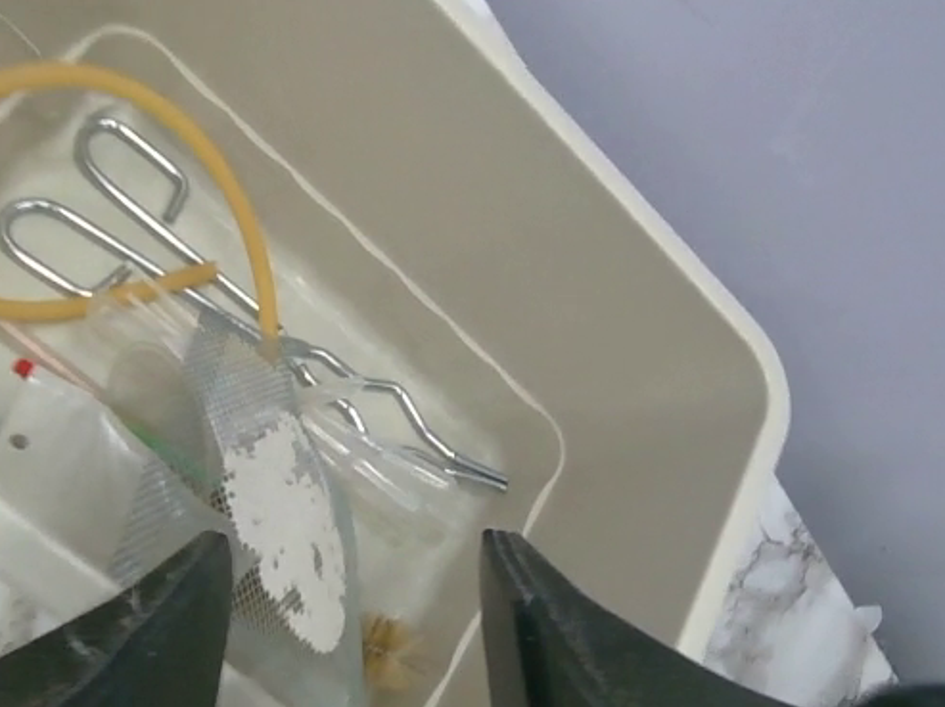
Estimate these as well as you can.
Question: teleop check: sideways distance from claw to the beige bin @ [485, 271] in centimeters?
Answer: 4.2 centimeters right

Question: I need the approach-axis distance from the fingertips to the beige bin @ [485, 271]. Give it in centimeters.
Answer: approx. 18.0 centimeters

